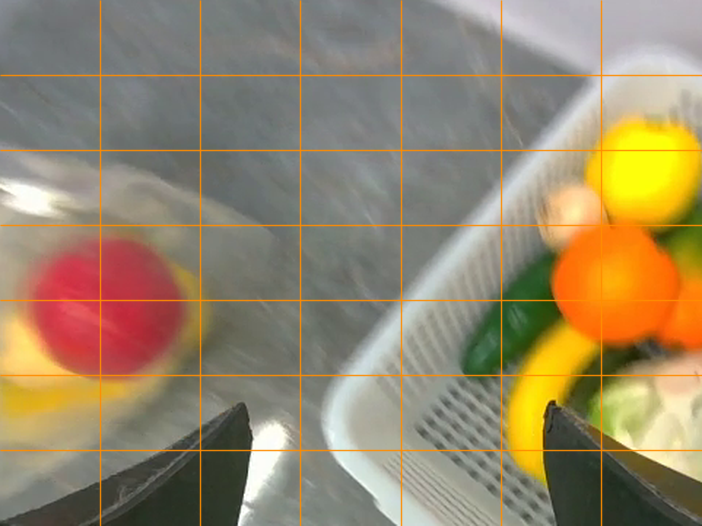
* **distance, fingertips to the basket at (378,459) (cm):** 19.4
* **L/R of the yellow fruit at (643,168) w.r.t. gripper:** right
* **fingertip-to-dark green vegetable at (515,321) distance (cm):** 27.0
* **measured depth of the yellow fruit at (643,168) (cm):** 37.2
